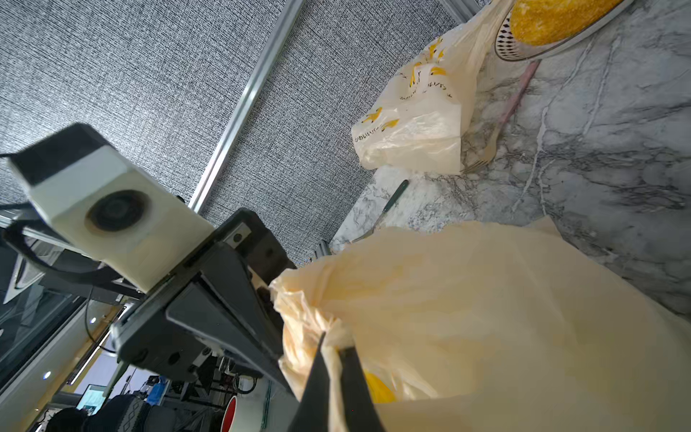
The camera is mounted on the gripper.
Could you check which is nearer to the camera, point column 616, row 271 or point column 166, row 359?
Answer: point column 166, row 359
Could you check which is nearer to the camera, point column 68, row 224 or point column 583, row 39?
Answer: point column 68, row 224
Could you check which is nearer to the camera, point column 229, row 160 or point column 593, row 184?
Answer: point column 593, row 184
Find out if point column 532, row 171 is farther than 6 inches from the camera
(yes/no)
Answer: yes
